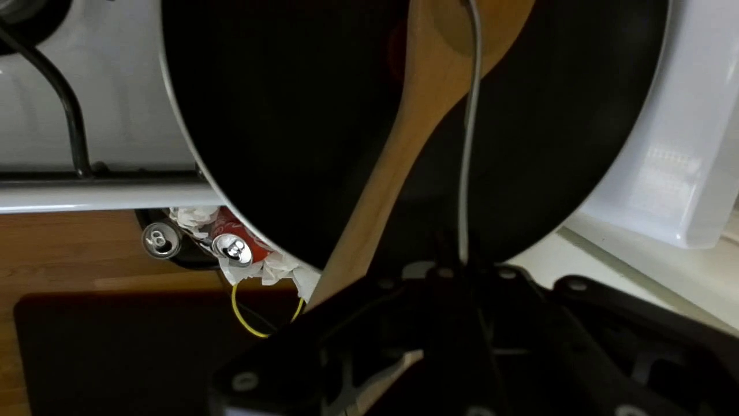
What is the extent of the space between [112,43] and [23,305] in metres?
1.360

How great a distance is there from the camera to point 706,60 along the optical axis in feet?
0.801

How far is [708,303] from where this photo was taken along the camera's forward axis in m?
0.358

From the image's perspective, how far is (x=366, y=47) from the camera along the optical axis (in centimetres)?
24.0

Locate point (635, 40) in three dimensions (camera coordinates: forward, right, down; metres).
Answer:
(0.251, 0.155, -0.100)

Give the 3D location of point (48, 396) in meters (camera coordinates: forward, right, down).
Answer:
(1.323, -1.011, 0.583)

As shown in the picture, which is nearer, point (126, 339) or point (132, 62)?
point (132, 62)

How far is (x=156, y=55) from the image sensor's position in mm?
246

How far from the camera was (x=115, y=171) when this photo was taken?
265 millimetres

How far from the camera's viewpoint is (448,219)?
27.5cm

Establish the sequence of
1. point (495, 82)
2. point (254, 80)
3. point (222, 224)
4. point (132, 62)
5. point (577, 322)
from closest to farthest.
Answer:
point (577, 322) < point (254, 80) < point (132, 62) < point (495, 82) < point (222, 224)

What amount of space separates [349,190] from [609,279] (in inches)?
12.72

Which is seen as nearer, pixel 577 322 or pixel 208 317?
pixel 577 322

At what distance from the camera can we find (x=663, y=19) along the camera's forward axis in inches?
9.52

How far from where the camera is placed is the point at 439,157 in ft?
0.904

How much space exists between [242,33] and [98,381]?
1540mm

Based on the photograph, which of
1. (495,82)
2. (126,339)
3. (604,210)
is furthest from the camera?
(126,339)

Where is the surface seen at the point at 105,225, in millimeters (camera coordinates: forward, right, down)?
(1202, -758, 46)

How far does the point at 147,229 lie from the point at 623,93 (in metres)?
0.636

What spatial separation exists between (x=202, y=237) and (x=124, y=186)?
1.031ft

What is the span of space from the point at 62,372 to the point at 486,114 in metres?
1.570

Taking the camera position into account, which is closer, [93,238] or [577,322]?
[577,322]

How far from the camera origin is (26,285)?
120.8 cm
